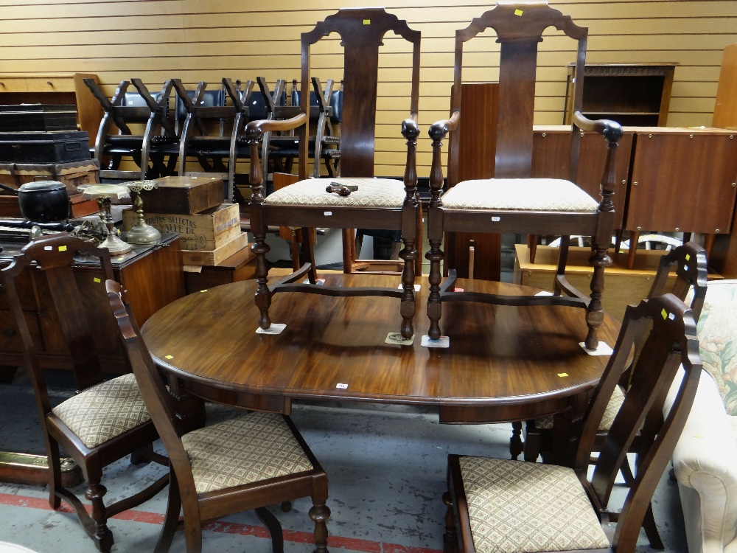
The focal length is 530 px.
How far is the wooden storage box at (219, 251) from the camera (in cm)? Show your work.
Endpoints: (182, 262), (247, 243)
True span ≈ 37.0 cm
Apparent span = sqrt((247 - 182)^2 + (262 - 243)^2) = 68 px
Distance from the camera = focal length * true span / apparent span = 530 * 37.0 / 68 = 288.4 cm
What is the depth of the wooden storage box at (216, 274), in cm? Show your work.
Endpoints: (184, 280), (255, 259)
True span ≈ 40.8 cm
Apparent span = sqrt((255 - 184)^2 + (280 - 259)^2) = 74 px
Distance from the camera = focal length * true span / apparent span = 530 * 40.8 / 74 = 292.2 cm
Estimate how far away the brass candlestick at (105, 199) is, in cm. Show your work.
Endpoints: (110, 184), (111, 255)
True span ≈ 31.5 cm
Apparent span = sqrt((111 - 110)^2 + (255 - 184)^2) = 71 px
Distance from the camera = focal length * true span / apparent span = 530 * 31.5 / 71 = 235.1 cm
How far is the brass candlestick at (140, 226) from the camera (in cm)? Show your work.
Endpoints: (142, 180), (144, 244)
True span ≈ 31.3 cm
Apparent span = sqrt((144 - 142)^2 + (244 - 180)^2) = 64 px
Distance from the camera = focal length * true span / apparent span = 530 * 31.3 / 64 = 259.2 cm
